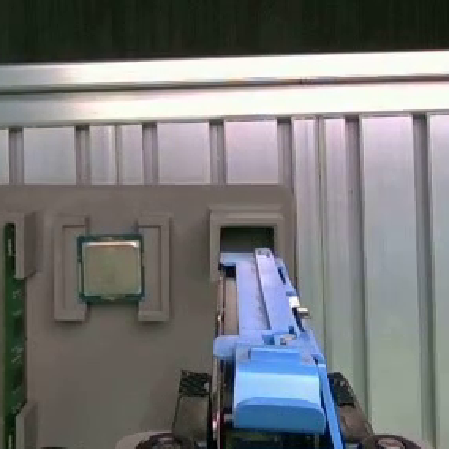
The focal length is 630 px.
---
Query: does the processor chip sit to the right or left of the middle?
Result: Left
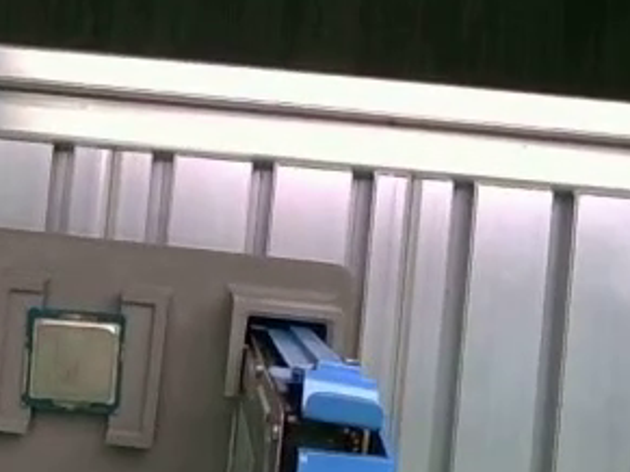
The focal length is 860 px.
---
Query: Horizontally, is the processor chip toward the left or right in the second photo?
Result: Left
